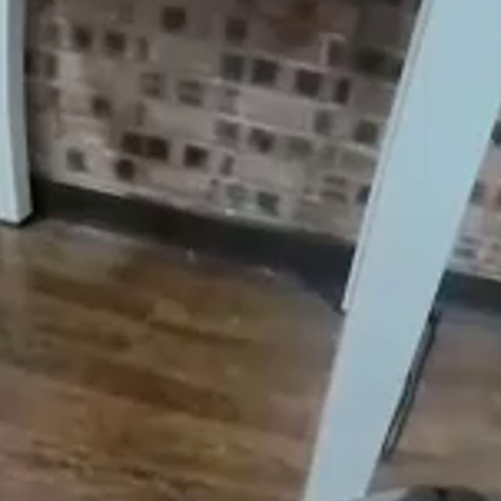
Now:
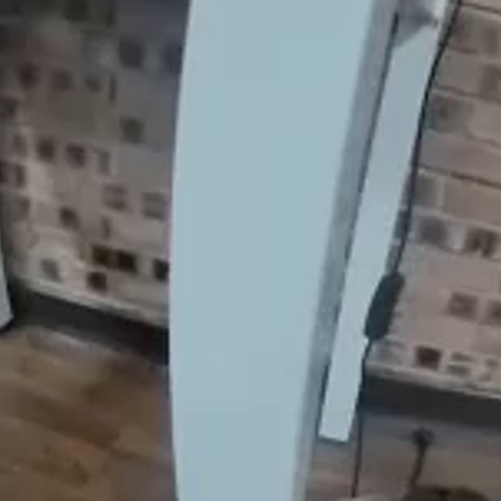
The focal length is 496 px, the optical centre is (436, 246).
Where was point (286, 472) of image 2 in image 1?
[475, 157]
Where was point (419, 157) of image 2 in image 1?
hidden
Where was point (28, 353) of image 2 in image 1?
[52, 241]
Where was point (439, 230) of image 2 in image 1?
hidden
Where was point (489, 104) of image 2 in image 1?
out of view
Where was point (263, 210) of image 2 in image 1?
out of view
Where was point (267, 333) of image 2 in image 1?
[491, 40]
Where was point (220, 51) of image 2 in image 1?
out of view
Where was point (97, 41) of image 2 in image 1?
out of view
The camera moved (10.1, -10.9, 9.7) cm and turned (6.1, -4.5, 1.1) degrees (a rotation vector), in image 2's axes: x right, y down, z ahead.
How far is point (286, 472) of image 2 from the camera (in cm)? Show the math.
Match in image 1: (475, 157)
Lens distortion: too large to triangulate
Estimated depth ≈ 17.9 cm
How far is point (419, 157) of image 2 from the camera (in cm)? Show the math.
Match in image 1: hidden, so can't triangulate
Estimated depth ≈ 74.0 cm
